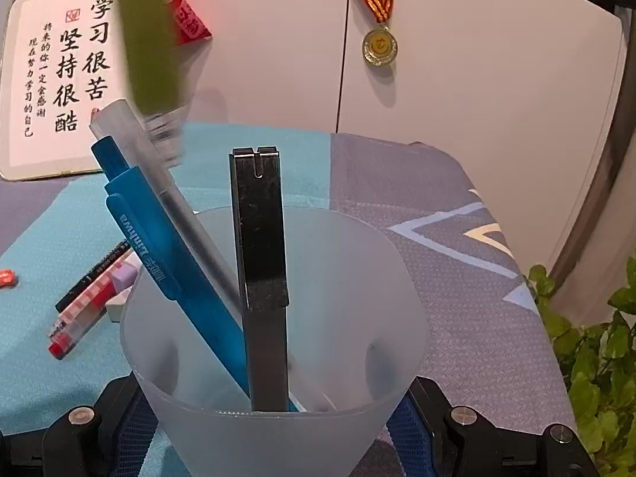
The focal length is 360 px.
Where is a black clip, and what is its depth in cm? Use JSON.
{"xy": [261, 260], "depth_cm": 8.1}
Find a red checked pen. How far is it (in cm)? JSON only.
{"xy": [81, 324], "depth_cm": 18.4}
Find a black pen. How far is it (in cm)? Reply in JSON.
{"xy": [94, 274], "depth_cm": 21.5}
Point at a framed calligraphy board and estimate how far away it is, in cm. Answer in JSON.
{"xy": [63, 83], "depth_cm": 31.4}
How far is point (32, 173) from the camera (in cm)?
33.0
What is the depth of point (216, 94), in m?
0.619
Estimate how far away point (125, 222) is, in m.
0.078
